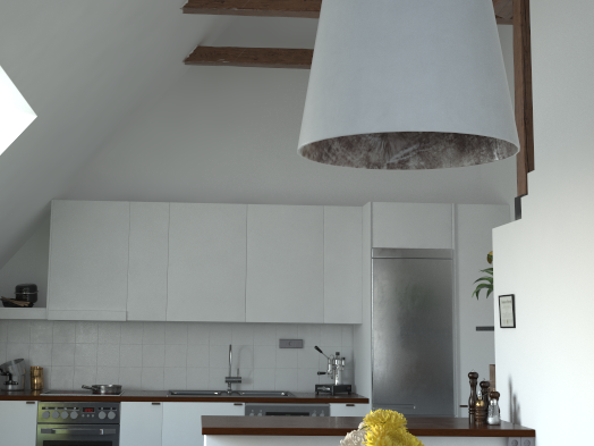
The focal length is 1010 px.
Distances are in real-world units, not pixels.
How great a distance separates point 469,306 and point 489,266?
342mm

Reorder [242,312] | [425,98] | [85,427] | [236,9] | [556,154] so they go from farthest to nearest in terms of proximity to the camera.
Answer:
[242,312] > [85,427] > [236,9] > [556,154] > [425,98]

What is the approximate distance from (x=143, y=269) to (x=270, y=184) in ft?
4.34

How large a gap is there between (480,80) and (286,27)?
5658 millimetres

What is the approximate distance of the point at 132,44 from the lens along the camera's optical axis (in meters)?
6.25

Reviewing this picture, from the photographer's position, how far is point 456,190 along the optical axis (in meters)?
8.44

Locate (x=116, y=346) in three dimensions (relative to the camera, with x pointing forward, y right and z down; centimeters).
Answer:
(802, -144, 98)

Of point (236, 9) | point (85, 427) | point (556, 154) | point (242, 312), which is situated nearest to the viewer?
point (556, 154)

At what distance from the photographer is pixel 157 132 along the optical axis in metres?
8.24

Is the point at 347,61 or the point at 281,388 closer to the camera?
the point at 347,61

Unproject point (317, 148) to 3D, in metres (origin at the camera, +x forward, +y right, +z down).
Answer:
(3.38, 0.07, -0.25)

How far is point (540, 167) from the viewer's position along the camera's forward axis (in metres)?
5.13

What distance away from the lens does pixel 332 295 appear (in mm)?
7772

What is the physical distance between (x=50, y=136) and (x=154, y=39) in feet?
3.22

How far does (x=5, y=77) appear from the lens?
15.8 ft

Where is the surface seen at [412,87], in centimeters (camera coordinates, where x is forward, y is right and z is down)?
(289, 33, -39)

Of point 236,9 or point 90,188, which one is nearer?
point 236,9

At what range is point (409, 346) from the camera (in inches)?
294

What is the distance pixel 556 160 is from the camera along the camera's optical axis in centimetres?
490

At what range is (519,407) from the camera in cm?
542

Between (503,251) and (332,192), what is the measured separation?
9.13ft

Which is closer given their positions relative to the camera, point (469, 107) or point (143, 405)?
point (469, 107)

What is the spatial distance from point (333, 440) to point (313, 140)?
97.9 inches
